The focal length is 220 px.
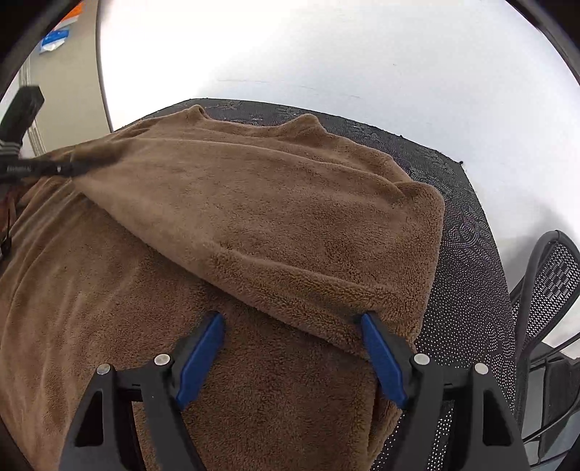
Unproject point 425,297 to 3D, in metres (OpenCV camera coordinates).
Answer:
(0.076, 0.025, 0.110)

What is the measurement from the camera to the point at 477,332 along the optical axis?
130 mm

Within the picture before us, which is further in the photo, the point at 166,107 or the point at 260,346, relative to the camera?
the point at 166,107

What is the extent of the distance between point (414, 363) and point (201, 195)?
0.590 feet

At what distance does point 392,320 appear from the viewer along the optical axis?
0.341 ft

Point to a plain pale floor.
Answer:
(73, 73)

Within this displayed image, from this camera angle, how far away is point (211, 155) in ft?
0.70

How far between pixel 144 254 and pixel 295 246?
10.7cm

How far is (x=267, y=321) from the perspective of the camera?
11.5 cm

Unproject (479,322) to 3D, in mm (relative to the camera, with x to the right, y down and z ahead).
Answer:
(159, 58, 136)

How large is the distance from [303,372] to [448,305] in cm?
13.0

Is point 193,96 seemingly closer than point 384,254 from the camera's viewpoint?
No

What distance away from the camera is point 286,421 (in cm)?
8.3

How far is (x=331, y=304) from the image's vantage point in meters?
0.11

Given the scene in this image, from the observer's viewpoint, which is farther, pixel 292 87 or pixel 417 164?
pixel 292 87

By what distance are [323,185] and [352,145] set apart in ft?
0.40

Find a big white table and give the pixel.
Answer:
(326,54)

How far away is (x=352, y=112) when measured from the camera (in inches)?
16.54

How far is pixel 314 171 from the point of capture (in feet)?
0.62
